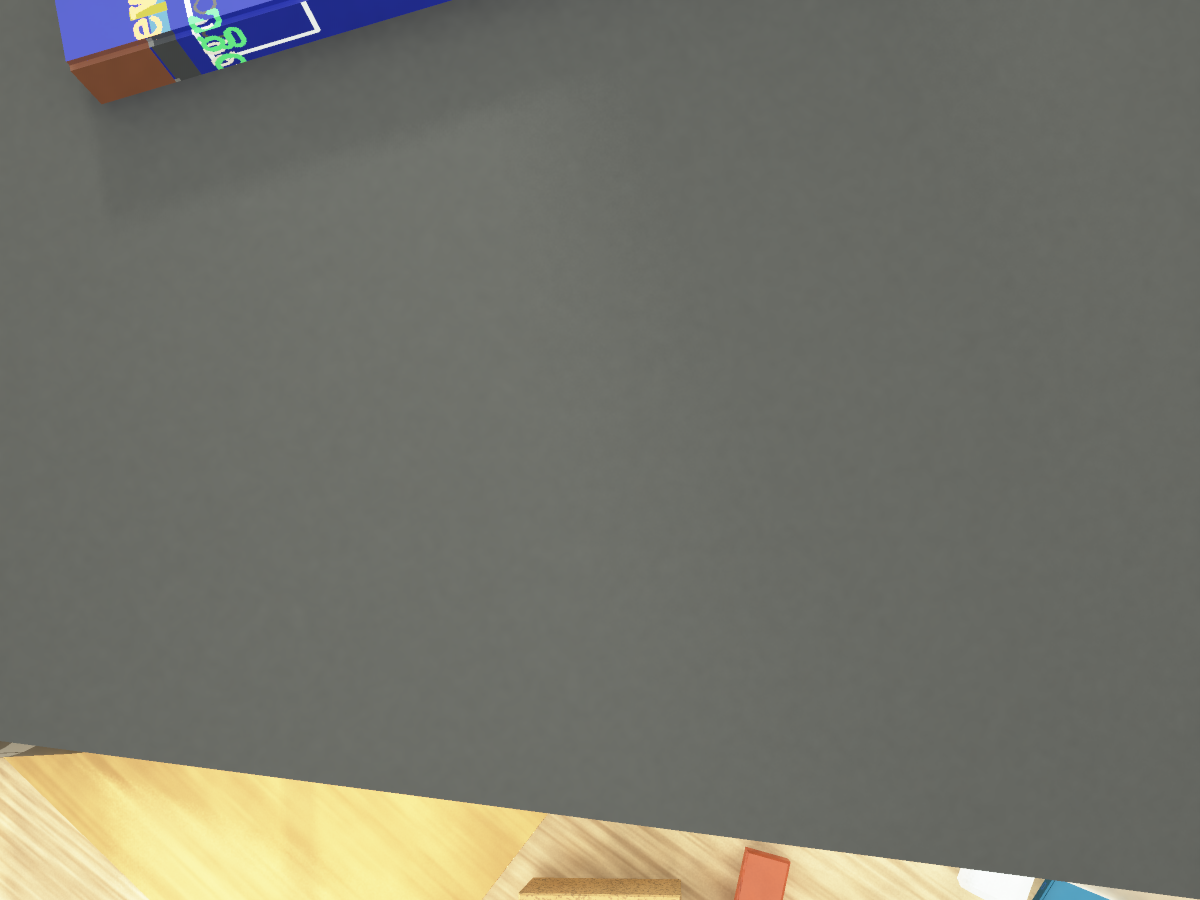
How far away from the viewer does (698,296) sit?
15.8 centimetres

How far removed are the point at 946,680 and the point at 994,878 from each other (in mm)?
390

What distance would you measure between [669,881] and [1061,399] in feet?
1.362

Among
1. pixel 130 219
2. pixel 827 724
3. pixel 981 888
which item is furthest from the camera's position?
pixel 981 888

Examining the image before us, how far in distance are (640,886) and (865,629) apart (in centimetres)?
38.9

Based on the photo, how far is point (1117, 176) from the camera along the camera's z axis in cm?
15.8

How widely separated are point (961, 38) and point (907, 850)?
11.8cm

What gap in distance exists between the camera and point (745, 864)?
19.69 inches

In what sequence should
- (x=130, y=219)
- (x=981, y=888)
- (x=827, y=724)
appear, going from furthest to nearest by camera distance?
(x=981, y=888)
(x=130, y=219)
(x=827, y=724)

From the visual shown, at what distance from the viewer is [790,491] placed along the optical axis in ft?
0.491

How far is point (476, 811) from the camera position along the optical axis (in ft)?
1.729

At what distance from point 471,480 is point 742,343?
0.044m

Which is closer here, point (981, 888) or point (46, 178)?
point (46, 178)

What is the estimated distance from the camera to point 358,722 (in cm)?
14.6

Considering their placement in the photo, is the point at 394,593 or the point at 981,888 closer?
the point at 394,593

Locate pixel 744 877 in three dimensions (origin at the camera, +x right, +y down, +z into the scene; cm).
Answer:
(6.7, 19.8, 49.8)

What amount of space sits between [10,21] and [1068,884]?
1.704 feet

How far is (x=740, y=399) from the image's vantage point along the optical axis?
15.3 centimetres

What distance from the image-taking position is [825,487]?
14.9cm

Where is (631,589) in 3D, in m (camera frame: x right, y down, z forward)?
(0.004, 0.019, 0.148)

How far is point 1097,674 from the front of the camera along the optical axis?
14.1 cm

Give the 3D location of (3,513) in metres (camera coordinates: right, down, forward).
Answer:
(-0.087, 0.009, 0.157)
